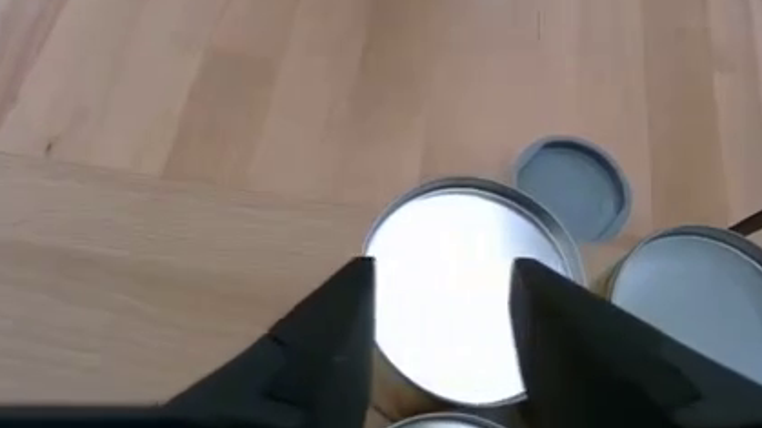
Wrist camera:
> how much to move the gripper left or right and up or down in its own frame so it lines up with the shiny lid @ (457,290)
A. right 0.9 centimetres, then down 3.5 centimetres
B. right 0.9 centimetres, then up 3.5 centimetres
A
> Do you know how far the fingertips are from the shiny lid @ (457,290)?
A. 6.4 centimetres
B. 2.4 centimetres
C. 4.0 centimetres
A
